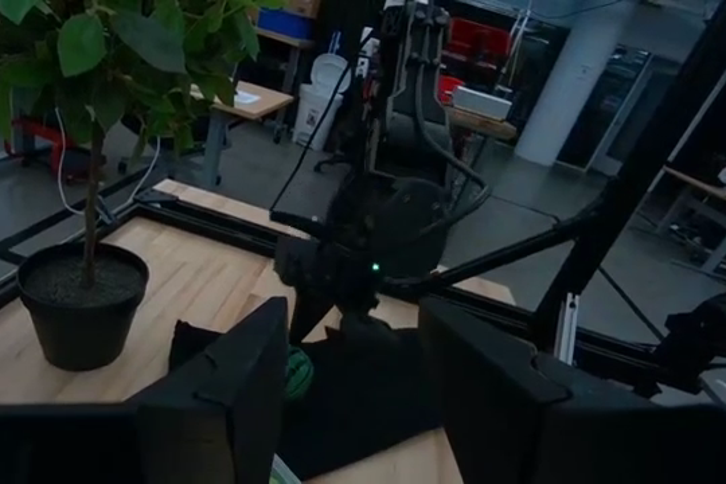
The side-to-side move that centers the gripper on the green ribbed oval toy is 2.8 cm to the left.
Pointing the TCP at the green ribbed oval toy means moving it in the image down.
